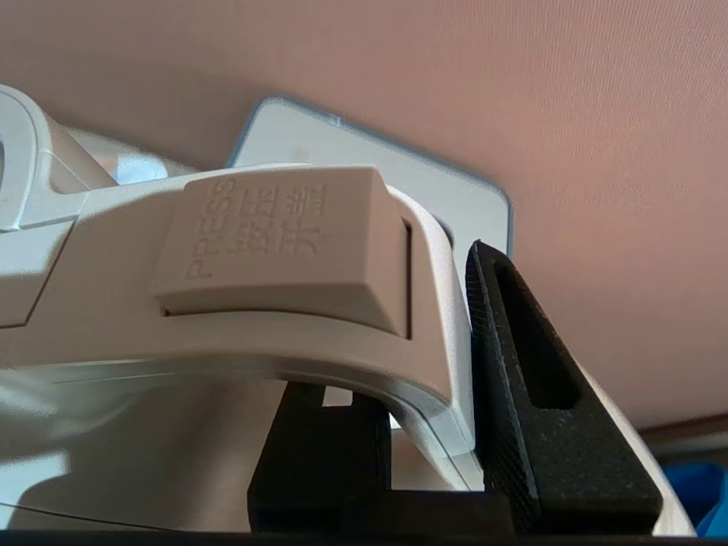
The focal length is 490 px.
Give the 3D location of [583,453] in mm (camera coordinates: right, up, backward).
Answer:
(33, -27, -71)

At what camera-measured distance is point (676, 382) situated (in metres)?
0.547

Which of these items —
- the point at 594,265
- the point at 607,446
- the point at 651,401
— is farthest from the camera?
the point at 651,401

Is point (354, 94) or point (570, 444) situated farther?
point (354, 94)

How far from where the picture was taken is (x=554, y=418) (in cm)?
7.7

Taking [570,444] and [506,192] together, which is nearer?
[570,444]

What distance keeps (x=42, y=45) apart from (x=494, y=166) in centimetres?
24.2

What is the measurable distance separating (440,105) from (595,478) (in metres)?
0.223

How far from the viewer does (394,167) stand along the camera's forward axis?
281 millimetres

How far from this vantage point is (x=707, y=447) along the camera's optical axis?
2.080 feet

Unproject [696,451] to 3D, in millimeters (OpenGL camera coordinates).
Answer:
(460, -247, -648)

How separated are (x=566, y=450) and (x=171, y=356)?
0.060m

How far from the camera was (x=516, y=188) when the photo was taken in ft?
0.995

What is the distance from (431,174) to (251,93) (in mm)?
110

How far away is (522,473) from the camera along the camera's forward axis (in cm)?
7.0

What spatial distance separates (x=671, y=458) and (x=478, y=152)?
63.2 centimetres

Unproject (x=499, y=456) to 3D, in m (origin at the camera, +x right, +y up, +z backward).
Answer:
(0.023, -0.031, -0.081)

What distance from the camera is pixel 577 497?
0.212 feet

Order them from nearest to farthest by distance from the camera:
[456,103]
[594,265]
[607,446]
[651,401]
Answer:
[607,446] → [456,103] → [594,265] → [651,401]

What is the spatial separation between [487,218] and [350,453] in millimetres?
237

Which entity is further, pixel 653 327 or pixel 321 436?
pixel 653 327

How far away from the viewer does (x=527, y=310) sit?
0.316 ft

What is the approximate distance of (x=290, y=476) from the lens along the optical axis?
0.073 meters
